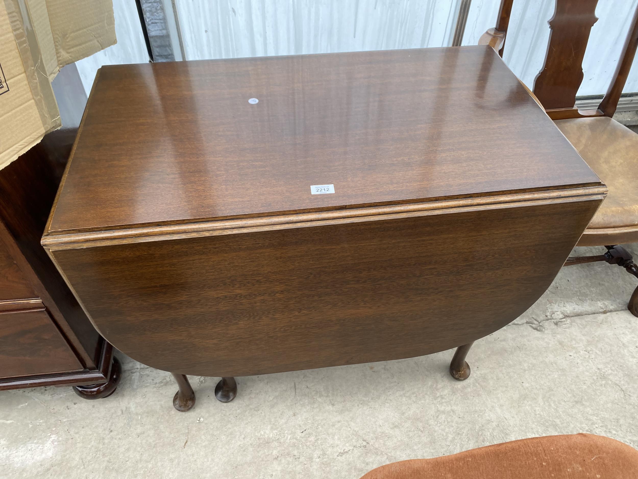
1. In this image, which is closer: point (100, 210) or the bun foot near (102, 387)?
point (100, 210)
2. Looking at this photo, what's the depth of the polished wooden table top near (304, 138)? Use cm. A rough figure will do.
approximately 98 cm
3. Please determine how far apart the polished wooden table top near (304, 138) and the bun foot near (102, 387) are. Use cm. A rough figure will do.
approximately 70 cm
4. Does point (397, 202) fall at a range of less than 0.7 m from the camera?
no
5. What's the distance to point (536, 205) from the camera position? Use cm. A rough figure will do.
approximately 89 cm
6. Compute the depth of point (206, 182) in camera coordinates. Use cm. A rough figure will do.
approximately 90 cm
